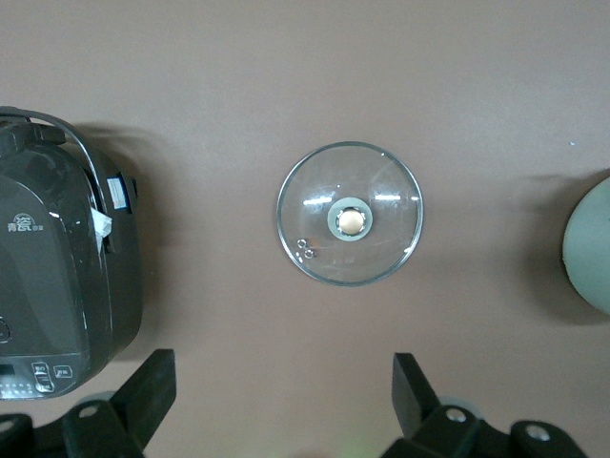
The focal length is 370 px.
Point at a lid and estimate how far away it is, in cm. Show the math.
Pixel: (350, 205)
Edge pixels: (278, 208), (421, 218)
Size in pixels = √((421 − 278)² + (218 − 208)²) = 143 px
Real size ≈ 23.8 cm
Distance from the camera = focal length × real size ÷ size in pixels = 370 × 23.8 ÷ 143 = 61.6 cm
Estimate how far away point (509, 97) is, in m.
0.577
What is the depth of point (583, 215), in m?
0.560
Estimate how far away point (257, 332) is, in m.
0.656
